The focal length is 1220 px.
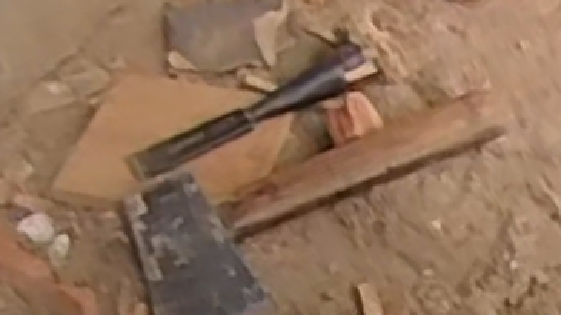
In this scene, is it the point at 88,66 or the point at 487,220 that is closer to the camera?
the point at 487,220

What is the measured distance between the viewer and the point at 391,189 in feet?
2.714

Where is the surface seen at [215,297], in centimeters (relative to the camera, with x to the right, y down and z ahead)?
(-4.0, 8.7, 75.7)

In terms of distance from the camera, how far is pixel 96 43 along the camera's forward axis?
3.264 feet

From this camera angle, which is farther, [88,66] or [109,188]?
[88,66]

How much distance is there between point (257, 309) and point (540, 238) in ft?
0.620

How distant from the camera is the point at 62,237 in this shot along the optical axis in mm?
797

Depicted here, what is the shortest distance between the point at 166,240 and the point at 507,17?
0.359 m

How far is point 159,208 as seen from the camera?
764 millimetres

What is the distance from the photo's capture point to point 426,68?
0.943 m

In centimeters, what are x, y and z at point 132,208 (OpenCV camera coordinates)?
(-9.3, 3.2, 76.8)

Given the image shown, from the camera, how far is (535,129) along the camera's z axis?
869 millimetres

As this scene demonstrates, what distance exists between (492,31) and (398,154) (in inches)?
7.72

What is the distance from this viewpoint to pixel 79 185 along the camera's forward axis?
83.6 centimetres

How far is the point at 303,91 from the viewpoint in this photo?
86.3 cm

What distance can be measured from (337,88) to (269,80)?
71mm

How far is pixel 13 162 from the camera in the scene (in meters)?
0.863

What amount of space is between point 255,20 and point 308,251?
9.62 inches

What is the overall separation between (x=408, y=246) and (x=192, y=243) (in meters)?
0.142

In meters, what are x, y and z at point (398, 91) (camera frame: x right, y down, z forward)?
(0.089, -0.050, 0.922)
